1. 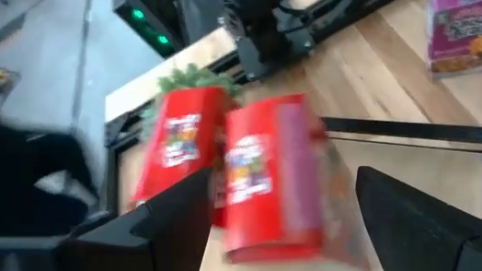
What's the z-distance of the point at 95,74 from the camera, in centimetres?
263.4 cm.
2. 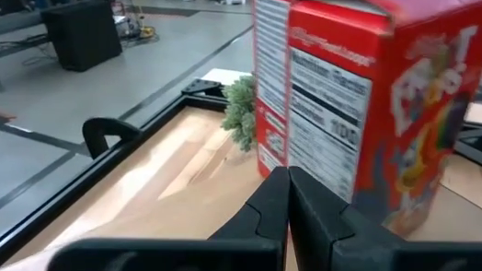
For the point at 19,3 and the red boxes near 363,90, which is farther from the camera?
The point at 19,3.
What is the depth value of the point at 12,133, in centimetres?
226.7 cm.
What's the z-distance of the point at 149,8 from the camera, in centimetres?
497.3 cm.
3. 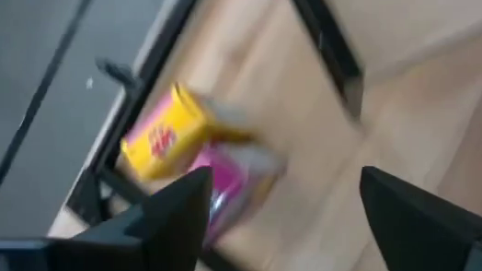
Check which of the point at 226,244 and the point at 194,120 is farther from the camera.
The point at 226,244.
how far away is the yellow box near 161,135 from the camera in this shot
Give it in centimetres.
23.4 cm.
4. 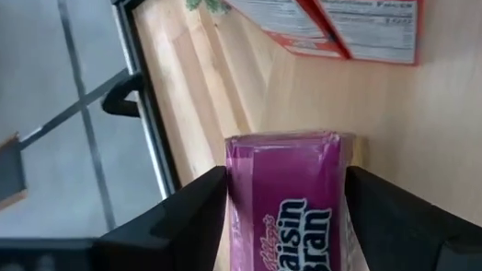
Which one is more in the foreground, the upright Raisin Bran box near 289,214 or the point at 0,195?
The upright Raisin Bran box near 289,214.
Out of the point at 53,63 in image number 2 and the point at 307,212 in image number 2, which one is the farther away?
The point at 53,63 in image number 2.
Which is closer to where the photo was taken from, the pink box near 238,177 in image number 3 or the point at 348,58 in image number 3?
The point at 348,58 in image number 3.
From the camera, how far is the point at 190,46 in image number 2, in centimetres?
362.6 cm.
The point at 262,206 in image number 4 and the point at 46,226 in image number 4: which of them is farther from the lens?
The point at 46,226 in image number 4.
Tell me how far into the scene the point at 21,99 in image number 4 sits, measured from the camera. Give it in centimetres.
246.3 cm.
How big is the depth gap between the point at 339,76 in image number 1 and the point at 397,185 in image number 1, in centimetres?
36.4 cm.
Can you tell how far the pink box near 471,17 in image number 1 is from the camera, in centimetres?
28.5 cm.
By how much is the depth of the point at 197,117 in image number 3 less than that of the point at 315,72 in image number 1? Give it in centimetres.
24.6 cm.
